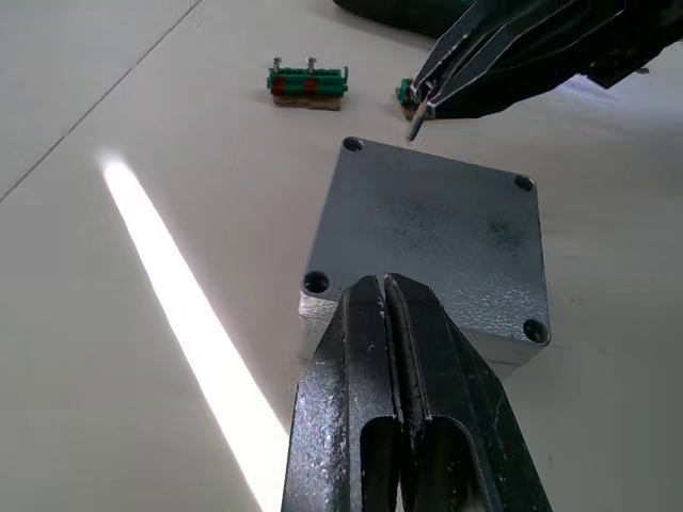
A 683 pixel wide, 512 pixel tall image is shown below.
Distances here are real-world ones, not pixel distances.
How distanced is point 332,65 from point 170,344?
0.21 metres

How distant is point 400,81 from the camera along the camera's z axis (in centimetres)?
28.4

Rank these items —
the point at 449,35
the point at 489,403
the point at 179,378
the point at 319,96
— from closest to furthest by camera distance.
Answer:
1. the point at 489,403
2. the point at 449,35
3. the point at 179,378
4. the point at 319,96

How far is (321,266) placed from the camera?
129mm

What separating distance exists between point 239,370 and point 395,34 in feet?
0.90

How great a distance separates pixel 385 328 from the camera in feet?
0.24

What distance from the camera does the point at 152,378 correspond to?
152mm

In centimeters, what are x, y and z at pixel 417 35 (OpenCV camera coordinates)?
(5.9, -16.7, 31.9)

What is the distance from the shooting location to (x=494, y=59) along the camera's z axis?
116 mm

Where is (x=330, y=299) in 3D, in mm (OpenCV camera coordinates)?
(-3, 13, 123)

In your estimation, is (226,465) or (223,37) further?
(223,37)

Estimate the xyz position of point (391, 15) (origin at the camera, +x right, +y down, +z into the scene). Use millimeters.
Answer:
(38, -180, 313)

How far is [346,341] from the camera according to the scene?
0.07 meters

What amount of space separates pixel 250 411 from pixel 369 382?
10.3 centimetres

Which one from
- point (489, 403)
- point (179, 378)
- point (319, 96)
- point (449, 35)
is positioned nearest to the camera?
point (489, 403)

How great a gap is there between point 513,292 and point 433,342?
0.235 feet

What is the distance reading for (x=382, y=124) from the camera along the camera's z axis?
0.841ft

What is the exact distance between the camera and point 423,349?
6.7 centimetres

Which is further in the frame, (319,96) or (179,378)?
(319,96)

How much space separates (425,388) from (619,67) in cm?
14.3

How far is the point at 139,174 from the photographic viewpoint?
21.1cm

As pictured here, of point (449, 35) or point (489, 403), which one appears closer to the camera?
point (489, 403)

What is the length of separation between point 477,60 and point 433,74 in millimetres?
15
